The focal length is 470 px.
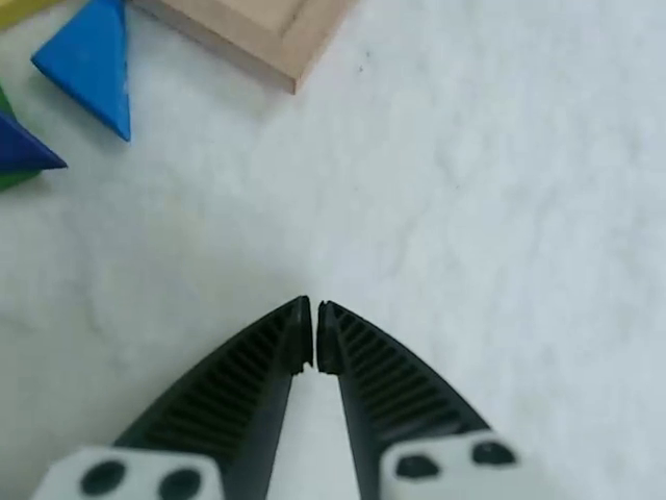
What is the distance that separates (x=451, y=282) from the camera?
152mm

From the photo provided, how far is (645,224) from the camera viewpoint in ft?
0.53

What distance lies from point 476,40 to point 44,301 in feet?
0.53

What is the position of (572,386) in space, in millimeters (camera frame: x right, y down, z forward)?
(74, 44, 152)

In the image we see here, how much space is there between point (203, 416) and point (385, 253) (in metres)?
0.08

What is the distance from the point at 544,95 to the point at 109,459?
16.3 centimetres

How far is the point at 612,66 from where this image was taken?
0.17 m

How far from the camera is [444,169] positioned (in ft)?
0.51

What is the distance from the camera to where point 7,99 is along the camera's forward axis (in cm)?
14.5

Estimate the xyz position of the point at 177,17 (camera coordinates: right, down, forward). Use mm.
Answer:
(-52, -73, 148)

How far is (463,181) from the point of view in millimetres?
156

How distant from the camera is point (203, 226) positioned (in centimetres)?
14.5

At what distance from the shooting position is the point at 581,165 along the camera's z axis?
0.530 feet

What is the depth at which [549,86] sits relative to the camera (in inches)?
6.41

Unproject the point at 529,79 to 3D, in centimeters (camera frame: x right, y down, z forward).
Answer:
(6.4, -5.9, 16.2)

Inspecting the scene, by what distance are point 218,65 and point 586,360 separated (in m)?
0.15

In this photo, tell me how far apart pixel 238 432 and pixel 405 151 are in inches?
4.09
